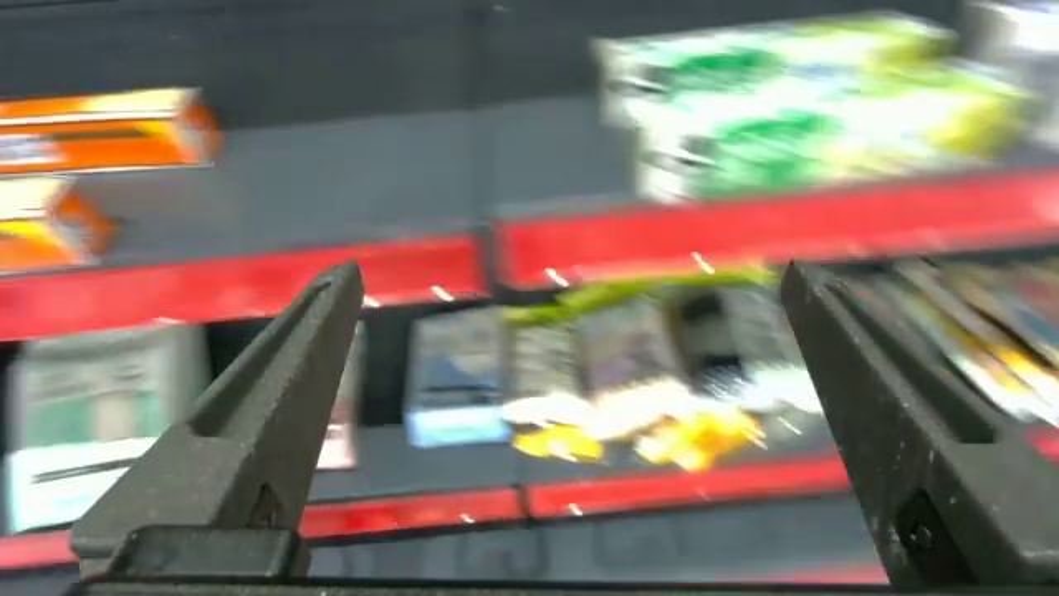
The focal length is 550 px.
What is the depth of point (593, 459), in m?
0.668
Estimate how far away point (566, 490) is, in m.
0.658
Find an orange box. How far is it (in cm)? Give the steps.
Position in the image: (134, 129)
Opposite edges: (106, 94), (111, 170)
Size in pixels = √((111 - 106)² + (170 - 94)²) = 76 px
Physical size ≈ 5.8 cm
Depth = focal length × physical size / size in pixels = 550 × 5.8 / 76 = 42.0 cm
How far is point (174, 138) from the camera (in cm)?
38.9
